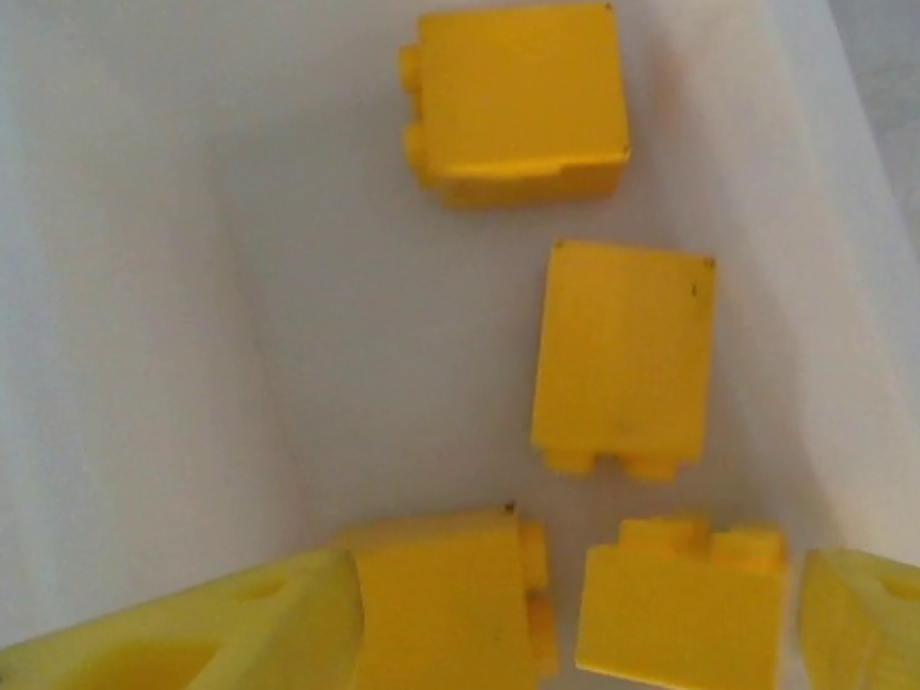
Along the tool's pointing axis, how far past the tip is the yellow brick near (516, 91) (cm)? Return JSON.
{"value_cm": 8.4}

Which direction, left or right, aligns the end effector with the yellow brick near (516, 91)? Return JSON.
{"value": "left"}

